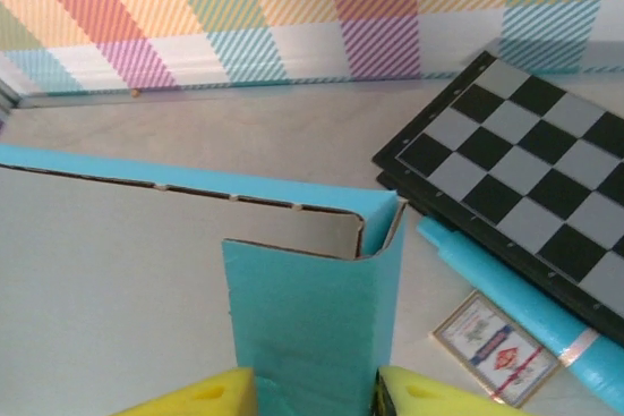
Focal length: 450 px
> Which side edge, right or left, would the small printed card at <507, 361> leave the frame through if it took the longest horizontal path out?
Left.
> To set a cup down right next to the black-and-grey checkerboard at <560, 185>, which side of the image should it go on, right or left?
Right.
